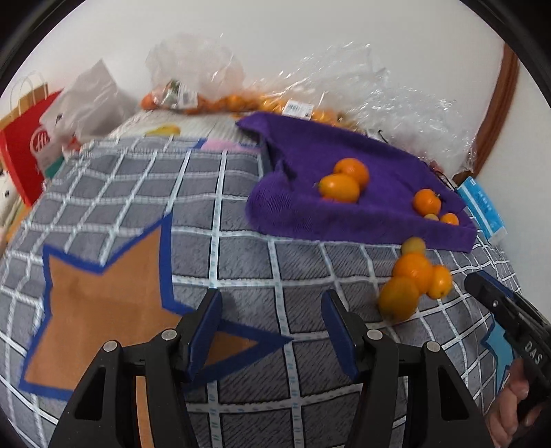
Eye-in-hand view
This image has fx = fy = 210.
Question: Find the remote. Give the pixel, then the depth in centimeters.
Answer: not found

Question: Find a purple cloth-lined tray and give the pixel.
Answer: x=344, y=221

